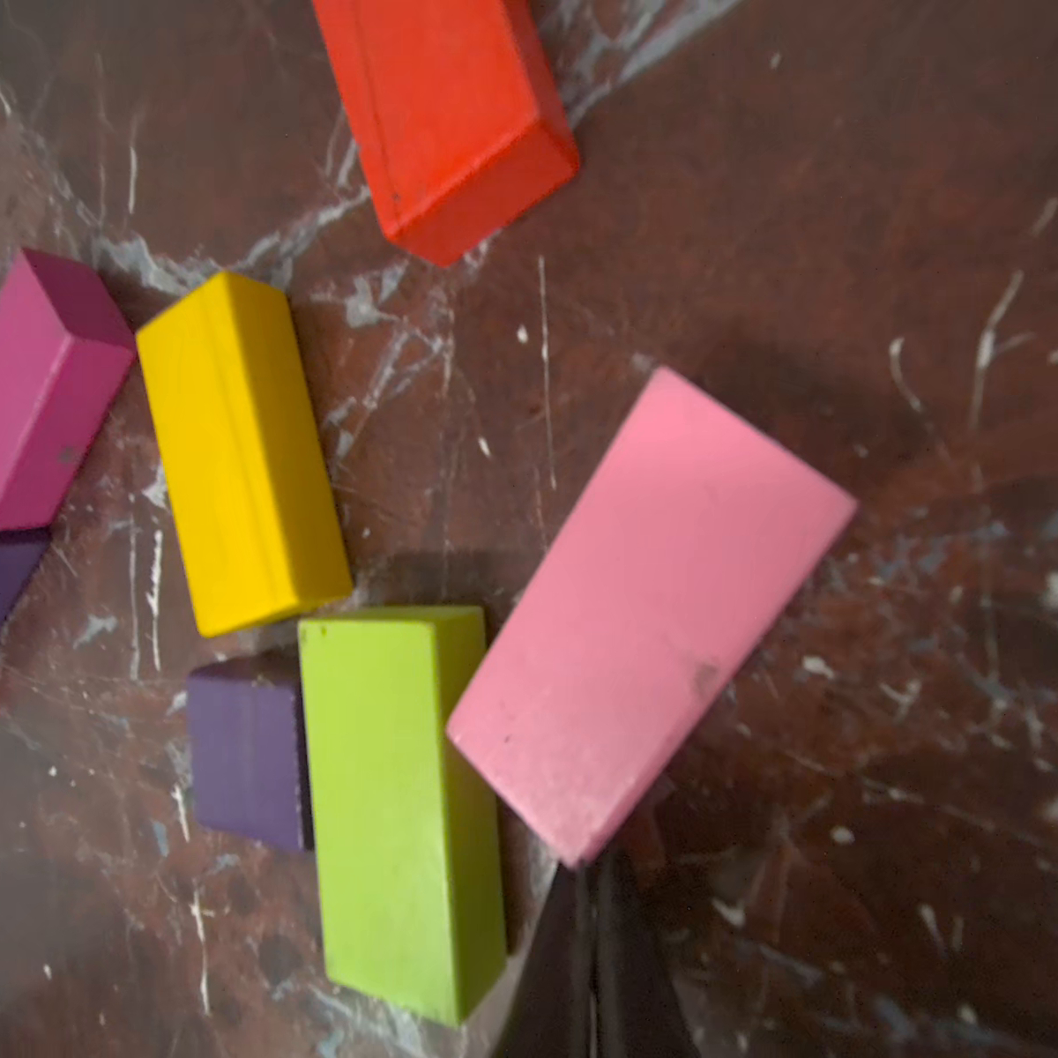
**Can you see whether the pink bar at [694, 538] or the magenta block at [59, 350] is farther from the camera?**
That would be the magenta block.

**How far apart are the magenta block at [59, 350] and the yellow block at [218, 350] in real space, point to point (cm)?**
My estimate is 5.3 cm.

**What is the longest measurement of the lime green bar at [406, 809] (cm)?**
That's around 6.2 cm.

